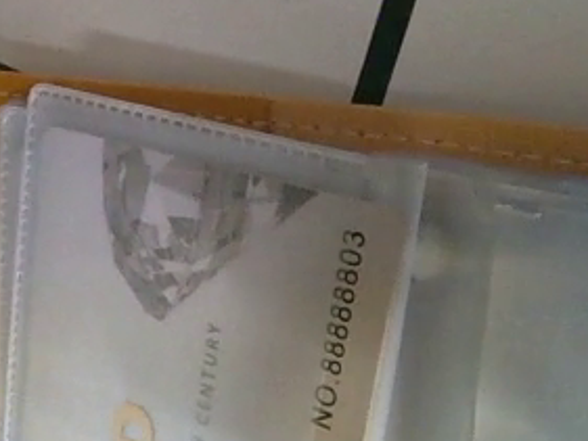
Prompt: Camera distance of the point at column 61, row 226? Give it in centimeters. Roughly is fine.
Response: 12cm

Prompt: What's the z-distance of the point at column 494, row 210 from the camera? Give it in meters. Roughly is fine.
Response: 0.10m

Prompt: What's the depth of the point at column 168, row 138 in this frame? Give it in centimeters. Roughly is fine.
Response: 11cm

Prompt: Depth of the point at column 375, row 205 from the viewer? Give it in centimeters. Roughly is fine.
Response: 10cm

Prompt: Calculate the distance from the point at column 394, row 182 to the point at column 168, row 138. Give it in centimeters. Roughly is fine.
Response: 3cm

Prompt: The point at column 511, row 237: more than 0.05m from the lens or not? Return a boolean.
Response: true

